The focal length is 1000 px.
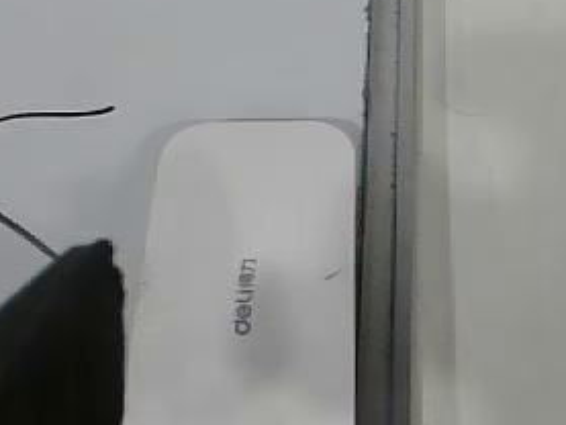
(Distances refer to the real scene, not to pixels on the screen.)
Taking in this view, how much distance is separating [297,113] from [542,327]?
0.111m

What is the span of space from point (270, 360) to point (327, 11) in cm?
15.1

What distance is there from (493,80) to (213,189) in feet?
0.392

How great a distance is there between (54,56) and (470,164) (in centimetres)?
15.7

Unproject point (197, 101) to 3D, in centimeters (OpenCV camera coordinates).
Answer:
(-3.0, -4.0, 35.8)

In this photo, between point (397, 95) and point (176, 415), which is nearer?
point (176, 415)

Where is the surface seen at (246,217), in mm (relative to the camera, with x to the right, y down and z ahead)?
(-11, 1, 297)

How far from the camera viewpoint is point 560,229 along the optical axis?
0.329 m

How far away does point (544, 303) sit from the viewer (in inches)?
12.46

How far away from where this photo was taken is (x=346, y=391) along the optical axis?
0.271 meters

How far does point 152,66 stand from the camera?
0.367 m

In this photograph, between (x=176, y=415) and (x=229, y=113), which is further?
(x=229, y=113)

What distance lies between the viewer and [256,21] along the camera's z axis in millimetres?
373

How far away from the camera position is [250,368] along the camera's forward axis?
27.4 cm

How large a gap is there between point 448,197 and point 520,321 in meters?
0.049

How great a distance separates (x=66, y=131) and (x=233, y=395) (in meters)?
0.129

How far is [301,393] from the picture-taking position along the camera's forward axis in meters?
0.271

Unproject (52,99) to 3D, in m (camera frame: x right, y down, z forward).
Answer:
(-0.081, -0.041, 0.363)

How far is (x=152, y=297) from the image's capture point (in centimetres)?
28.6

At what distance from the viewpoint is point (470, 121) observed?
35.2 cm
